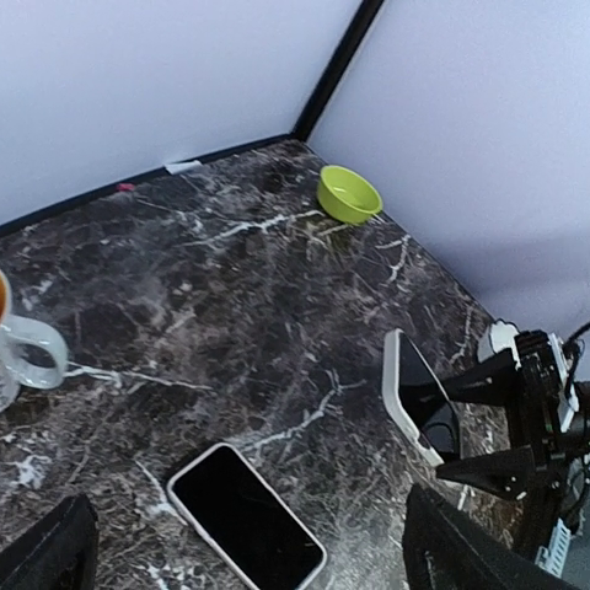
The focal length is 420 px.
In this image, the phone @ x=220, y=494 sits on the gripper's left.
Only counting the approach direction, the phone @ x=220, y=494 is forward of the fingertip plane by 0.176 m.
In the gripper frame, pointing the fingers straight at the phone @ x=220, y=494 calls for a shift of 0.022 m left and 0.206 m down.
